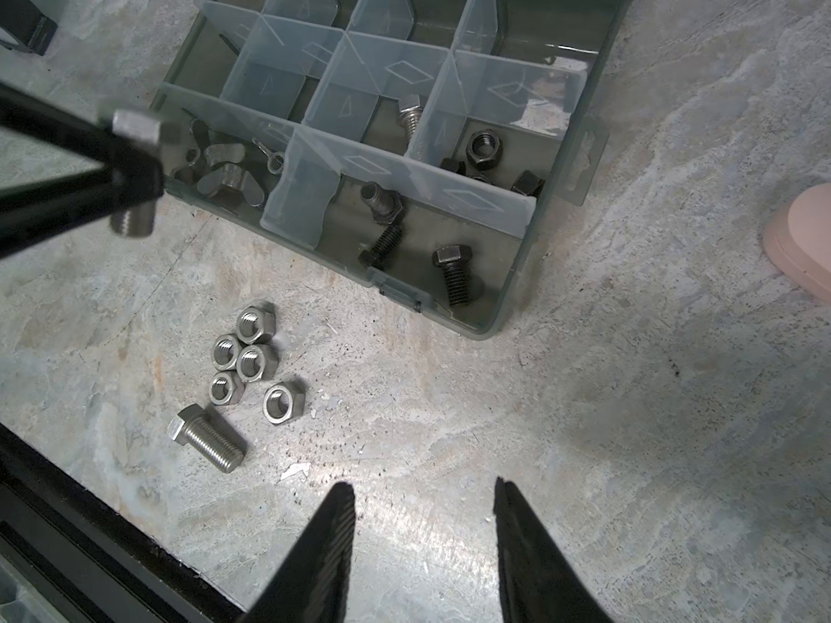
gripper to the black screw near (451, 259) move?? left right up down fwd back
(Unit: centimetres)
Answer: Right: 2.1 centimeters, then up: 0.8 centimeters, then forward: 13.6 centimeters
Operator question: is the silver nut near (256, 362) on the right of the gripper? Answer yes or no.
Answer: No
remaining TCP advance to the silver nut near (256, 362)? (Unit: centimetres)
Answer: 15.1 centimeters
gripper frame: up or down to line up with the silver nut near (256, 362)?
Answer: Down
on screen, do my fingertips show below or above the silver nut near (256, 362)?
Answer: Below
